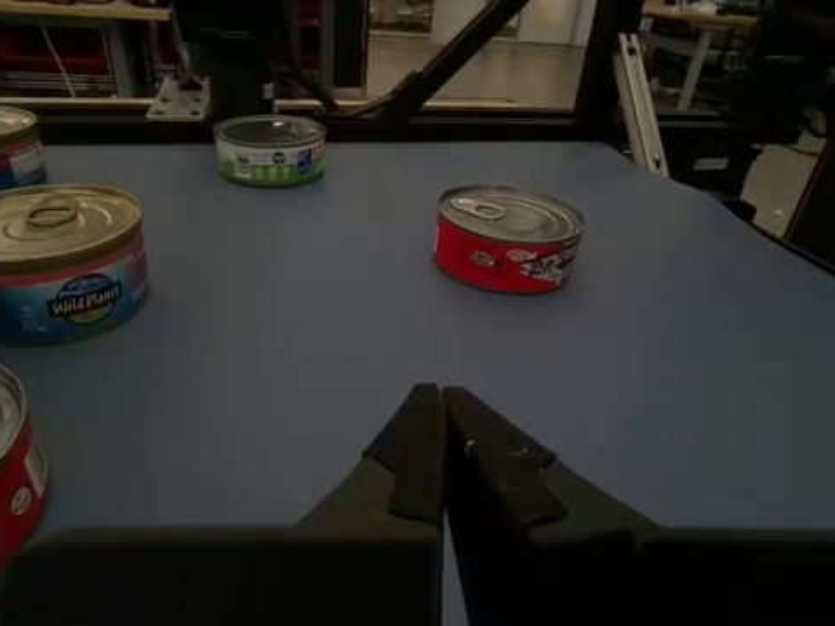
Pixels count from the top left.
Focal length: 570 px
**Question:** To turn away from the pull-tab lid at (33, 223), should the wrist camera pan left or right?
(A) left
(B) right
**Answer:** B

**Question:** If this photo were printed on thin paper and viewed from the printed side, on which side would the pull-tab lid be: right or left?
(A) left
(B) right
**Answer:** A

